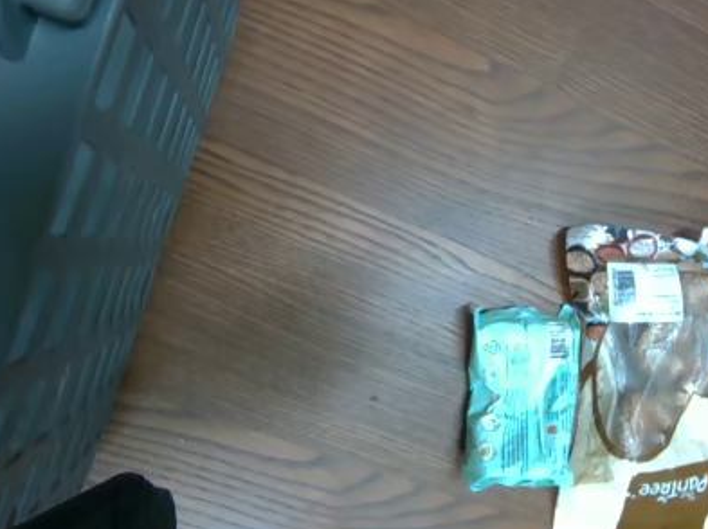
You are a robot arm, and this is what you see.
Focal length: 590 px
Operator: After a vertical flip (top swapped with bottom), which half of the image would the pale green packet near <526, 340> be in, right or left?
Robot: right
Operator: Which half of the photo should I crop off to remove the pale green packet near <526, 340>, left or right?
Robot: right
